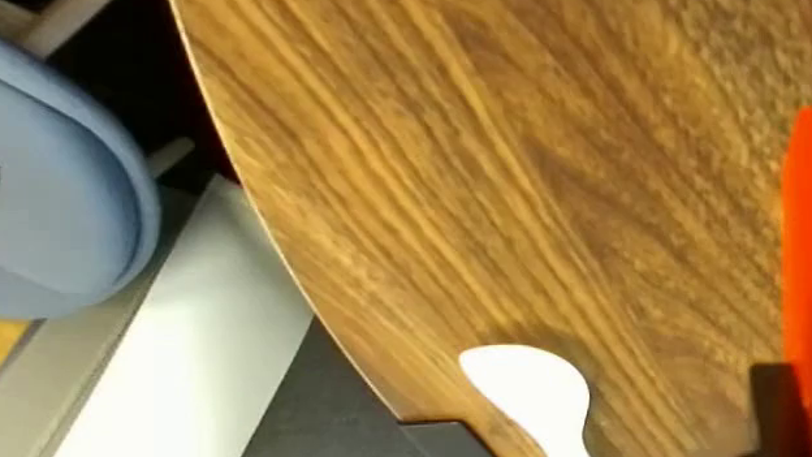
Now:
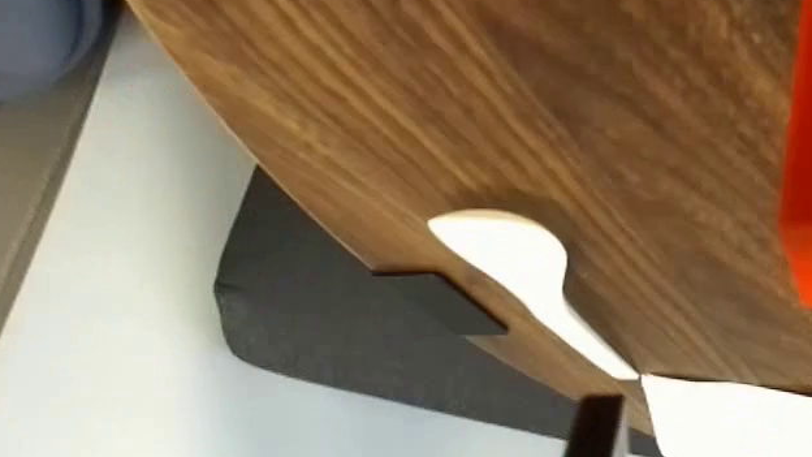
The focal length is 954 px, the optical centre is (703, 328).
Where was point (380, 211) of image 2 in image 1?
[414, 351]
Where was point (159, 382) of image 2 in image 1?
out of view
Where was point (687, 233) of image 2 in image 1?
[705, 373]
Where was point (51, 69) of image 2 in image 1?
[101, 288]
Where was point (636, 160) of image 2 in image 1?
[660, 293]
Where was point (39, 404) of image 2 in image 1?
out of view
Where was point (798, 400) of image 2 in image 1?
out of view
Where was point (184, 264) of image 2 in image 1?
out of view
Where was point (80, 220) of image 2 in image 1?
[101, 431]
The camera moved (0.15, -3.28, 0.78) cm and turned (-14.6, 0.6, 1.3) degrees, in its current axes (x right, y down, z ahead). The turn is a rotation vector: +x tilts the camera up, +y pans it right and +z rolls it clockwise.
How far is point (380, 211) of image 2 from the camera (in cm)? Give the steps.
In image 1: (414, 351)
Lens distortion: small
Without the rotation = (414, 351) rotated by (14.6, -0.6, -1.3) degrees = (393, 111)
Shift in y = 111 - 211 = -100 px
Pixels from centre = 111 - 328 = -217 px
Depth = (focal length * move down - pixels from centre * move ahead) / shift = (954 * (-3.28) - (-217) * 0.78) / (-100) = (-3129.12 - (-169.26)) / (-100) = -2959.86 / (-100) = 29.6 cm
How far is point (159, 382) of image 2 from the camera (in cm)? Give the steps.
In image 1: out of view, so can't triangulate
Estimated depth: about 143.3 cm
